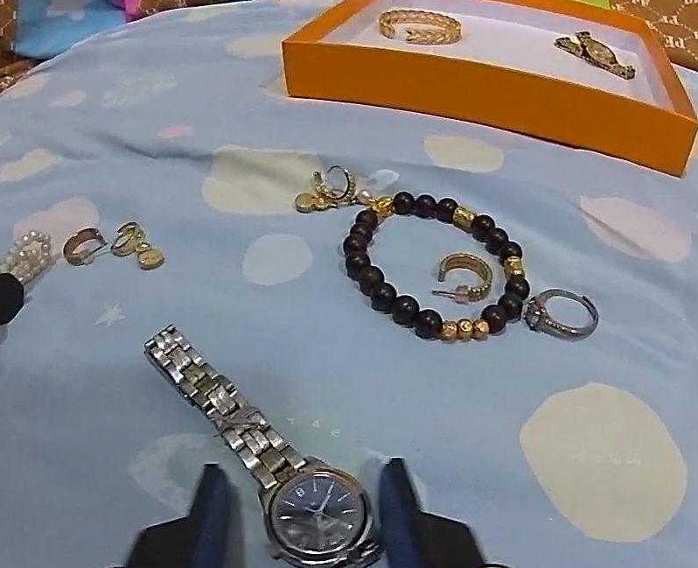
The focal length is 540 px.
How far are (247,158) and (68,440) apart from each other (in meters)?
0.140

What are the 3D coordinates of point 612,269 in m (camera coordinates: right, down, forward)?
(0.092, -0.007, 0.174)

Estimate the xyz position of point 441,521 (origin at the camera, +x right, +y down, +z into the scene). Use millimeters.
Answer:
(18, 43, 93)

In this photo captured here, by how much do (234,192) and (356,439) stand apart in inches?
4.83

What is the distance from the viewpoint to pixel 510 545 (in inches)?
4.32

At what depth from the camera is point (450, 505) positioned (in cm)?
11.8

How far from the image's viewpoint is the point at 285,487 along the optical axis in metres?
0.115

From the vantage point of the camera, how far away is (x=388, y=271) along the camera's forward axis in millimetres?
177

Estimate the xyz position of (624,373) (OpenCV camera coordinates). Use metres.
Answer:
(0.081, 0.024, 0.143)

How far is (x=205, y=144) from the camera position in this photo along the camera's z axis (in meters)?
0.243

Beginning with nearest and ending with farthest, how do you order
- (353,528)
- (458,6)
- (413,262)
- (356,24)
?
(353,528)
(413,262)
(356,24)
(458,6)

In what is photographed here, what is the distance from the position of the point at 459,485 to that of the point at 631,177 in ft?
0.561

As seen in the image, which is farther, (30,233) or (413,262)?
(30,233)

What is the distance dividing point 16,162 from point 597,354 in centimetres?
30.0

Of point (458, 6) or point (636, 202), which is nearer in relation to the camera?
point (636, 202)

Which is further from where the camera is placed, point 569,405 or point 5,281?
point 5,281

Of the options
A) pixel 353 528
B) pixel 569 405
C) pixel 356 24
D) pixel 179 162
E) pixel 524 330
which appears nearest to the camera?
pixel 353 528

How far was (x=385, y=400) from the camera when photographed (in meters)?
0.141

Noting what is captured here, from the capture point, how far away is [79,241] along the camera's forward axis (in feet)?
0.658

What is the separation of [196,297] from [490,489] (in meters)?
0.109

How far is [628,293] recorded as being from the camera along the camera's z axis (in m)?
0.166

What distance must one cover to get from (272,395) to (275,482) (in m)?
0.030

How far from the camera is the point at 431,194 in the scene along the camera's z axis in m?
0.200
